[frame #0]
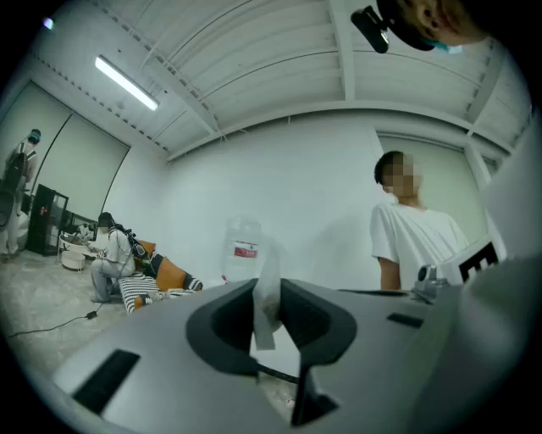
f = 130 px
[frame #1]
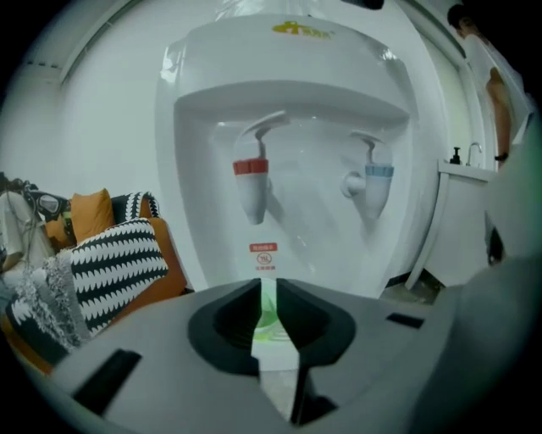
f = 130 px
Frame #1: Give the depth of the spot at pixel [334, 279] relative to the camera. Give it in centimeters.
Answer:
approximately 18 centimetres
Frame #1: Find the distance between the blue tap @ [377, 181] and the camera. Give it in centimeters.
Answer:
approximately 9 centimetres
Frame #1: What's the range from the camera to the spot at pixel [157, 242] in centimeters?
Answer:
approximately 39 centimetres
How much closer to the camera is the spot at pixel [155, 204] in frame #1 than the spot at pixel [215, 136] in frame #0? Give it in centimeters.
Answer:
130 centimetres
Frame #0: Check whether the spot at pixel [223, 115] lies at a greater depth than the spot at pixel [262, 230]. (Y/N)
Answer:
Y
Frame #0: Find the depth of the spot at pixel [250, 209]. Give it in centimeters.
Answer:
approximately 121 centimetres
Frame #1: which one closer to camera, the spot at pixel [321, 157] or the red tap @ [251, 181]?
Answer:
the red tap @ [251, 181]
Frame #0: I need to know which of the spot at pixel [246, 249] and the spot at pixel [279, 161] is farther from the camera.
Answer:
the spot at pixel [279, 161]
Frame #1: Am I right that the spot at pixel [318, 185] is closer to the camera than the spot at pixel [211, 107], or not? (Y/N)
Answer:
N
